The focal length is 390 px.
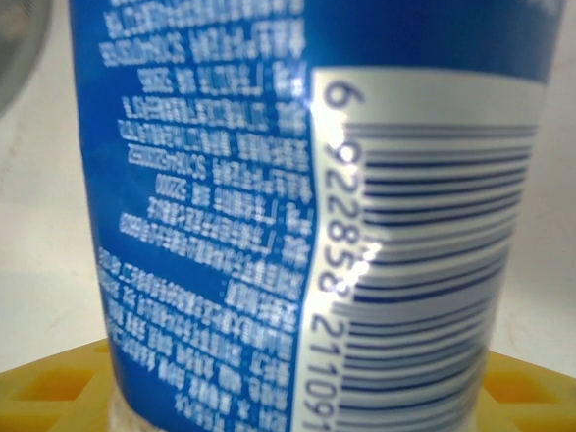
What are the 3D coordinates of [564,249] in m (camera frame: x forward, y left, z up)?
(0.183, -0.130, -0.016)

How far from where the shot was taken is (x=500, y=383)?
74 millimetres

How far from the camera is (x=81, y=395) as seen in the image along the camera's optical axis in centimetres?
6.2

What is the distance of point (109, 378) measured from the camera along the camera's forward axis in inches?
2.63

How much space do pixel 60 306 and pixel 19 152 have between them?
0.142 meters

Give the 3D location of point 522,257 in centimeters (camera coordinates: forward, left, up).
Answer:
(18.8, -11.3, -2.0)

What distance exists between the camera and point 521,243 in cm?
18.9

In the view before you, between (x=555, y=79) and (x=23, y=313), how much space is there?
0.381m

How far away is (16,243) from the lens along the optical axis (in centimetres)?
30.5

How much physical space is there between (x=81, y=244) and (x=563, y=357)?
300mm

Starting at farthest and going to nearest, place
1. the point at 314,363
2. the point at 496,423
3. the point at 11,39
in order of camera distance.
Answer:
1. the point at 11,39
2. the point at 496,423
3. the point at 314,363

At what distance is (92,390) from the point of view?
0.206ft

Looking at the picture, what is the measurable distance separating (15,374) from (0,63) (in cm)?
36.5

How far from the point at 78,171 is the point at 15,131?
91 mm

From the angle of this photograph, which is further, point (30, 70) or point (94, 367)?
point (30, 70)

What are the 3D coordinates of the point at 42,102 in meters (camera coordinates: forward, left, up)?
(0.320, 0.209, 0.097)

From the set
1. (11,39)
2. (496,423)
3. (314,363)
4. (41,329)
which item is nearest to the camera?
(314,363)

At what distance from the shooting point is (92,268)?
275mm

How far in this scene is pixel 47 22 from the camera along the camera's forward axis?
334mm

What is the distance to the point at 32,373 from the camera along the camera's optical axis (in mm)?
67

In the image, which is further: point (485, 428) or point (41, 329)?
point (41, 329)

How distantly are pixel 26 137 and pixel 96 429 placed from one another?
34.0 centimetres

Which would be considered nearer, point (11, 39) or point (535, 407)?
point (535, 407)
